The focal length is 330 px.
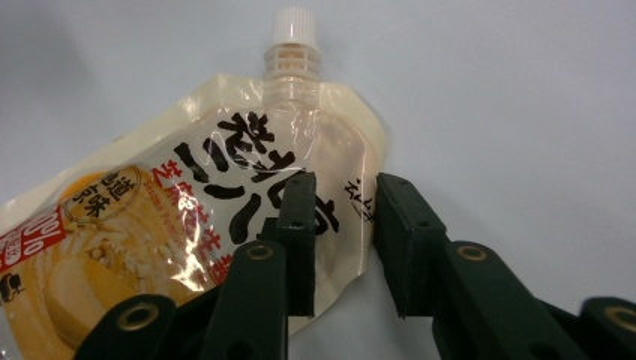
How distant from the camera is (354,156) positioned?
11.3 cm

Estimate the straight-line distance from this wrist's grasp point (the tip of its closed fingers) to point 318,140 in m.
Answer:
0.02

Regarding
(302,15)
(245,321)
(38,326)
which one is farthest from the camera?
(302,15)

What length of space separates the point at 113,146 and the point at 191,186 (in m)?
0.05

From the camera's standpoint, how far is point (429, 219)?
70mm

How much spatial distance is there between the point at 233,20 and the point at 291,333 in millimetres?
137

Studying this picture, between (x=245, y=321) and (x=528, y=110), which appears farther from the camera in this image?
(x=528, y=110)

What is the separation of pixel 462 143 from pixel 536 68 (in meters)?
0.05

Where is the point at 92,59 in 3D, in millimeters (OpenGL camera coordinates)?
(-104, 56, -150)

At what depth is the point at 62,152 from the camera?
0.13 metres

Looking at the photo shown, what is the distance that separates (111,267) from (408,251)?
0.08 m

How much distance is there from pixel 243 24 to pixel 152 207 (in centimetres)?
9.6

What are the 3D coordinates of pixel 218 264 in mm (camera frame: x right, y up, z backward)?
(-30, -26, -97)

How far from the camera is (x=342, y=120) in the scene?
11.9 centimetres

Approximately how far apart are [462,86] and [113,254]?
13.7cm

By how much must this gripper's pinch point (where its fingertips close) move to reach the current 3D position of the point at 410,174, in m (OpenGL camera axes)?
(0.025, 0.008, -0.006)

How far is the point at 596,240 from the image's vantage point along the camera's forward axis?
10.5 cm

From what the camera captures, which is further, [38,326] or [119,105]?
[119,105]

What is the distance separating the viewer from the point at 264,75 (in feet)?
0.41

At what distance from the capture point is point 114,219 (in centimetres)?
10.0

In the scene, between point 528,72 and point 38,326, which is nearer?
point 38,326

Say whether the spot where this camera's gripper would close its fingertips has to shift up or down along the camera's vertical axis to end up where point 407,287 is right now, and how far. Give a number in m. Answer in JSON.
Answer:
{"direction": "down", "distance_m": 0.017}

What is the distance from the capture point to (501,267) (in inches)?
2.42

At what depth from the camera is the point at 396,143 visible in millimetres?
123

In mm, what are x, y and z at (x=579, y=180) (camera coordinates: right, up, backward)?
(91, 0, -113)

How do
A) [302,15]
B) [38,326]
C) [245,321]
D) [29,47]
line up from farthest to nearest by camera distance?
[29,47] > [302,15] > [38,326] > [245,321]

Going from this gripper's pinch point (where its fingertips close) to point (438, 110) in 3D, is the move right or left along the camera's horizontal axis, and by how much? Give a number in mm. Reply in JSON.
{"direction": "right", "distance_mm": 38}
